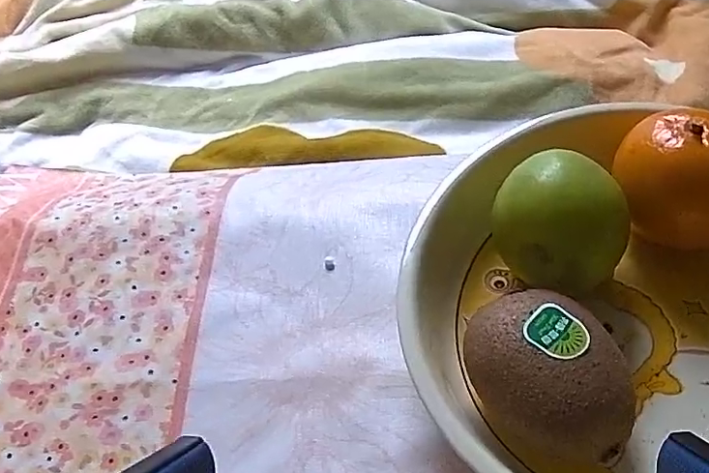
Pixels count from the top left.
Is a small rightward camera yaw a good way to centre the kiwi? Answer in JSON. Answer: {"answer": "yes"}
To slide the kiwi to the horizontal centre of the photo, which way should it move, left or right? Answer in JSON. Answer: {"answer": "left"}
